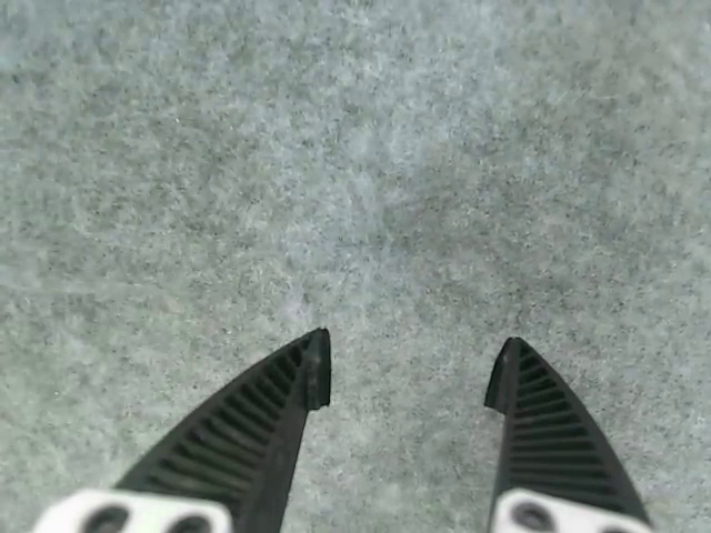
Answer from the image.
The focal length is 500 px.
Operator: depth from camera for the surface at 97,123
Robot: ~15.6 cm
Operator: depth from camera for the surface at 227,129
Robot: ~15.8 cm
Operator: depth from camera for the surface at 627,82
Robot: ~16.3 cm
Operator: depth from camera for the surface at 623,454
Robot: ~18.0 cm
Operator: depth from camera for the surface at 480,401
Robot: ~17.4 cm
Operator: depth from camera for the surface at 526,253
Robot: ~16.8 cm
